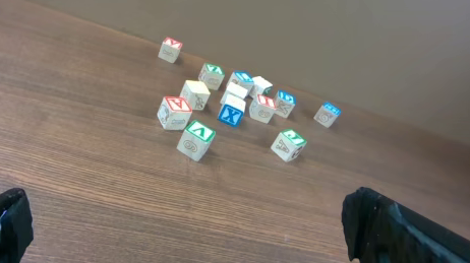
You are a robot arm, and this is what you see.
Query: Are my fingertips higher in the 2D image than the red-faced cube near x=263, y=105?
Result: No.
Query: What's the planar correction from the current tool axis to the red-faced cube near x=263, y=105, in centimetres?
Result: The gripper should go 10.7 centimetres right and 16.9 centimetres down.
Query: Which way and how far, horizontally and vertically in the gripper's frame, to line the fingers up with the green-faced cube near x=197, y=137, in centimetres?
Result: It's 0.5 centimetres right and 14.1 centimetres down.
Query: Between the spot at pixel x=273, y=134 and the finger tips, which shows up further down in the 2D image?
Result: The finger tips are further down in the 2D image.
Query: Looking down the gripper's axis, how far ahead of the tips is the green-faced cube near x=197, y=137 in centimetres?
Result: About 24.0 centimetres, forward only.
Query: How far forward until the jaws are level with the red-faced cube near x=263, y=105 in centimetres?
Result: About 36.8 centimetres.
